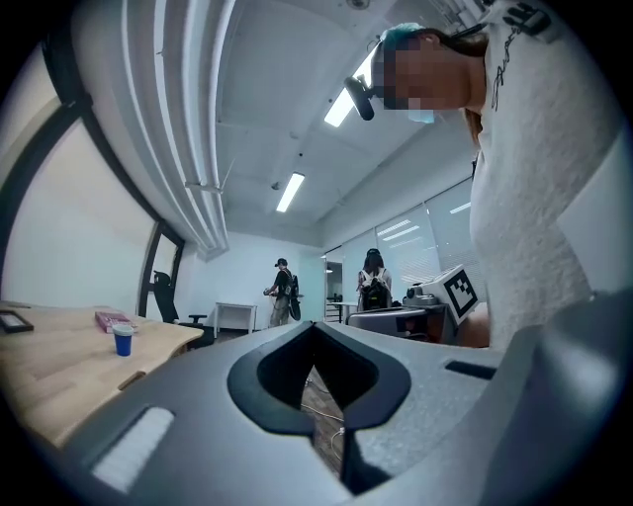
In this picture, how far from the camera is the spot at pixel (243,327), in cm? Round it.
approximately 320 centimeters

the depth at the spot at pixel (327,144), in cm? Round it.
approximately 228 centimeters

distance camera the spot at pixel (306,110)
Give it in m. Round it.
approximately 1.66 meters

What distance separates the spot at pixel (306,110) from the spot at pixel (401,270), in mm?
approximately 2892 millimeters

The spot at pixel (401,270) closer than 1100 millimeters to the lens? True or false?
false

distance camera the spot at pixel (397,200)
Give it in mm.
approximately 2481 millimeters

